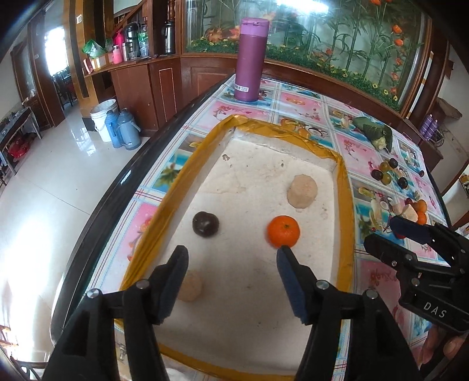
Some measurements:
Suppose the image were accidentally flipped horizontally. Would the orange fruit at (282, 229) then show up to the right or left of the dark brown fruit at (205, 224)?
left
Mirror the photo across its vertical centre line. From the orange fruit at (282, 229), which way is the dark brown fruit at (205, 224) now, right or left?
right
